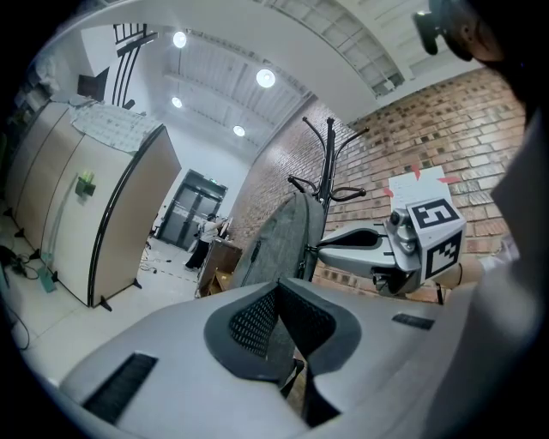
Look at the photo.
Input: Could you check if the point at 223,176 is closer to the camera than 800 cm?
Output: Yes
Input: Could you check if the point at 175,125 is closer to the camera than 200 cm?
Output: No
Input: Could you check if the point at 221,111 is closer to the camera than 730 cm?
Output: Yes
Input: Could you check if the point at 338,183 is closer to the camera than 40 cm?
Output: No
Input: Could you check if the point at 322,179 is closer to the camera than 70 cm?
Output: Yes
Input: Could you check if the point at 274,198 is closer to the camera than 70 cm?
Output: No
